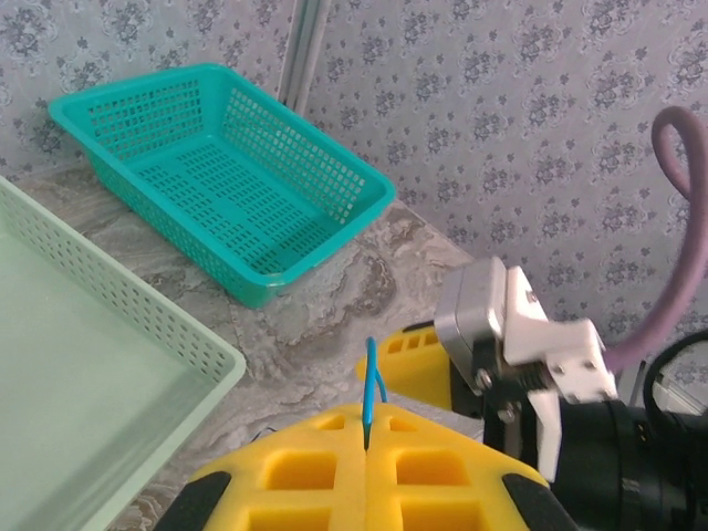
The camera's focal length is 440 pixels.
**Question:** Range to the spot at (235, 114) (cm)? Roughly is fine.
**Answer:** 66 cm

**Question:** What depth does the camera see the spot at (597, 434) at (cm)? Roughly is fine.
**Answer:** 18 cm

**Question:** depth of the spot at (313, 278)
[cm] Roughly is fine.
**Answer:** 57 cm

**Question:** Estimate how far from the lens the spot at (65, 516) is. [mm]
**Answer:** 337 mm

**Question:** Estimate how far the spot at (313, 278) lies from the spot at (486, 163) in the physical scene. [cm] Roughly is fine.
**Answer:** 34 cm

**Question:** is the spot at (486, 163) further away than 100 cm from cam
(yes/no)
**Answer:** No

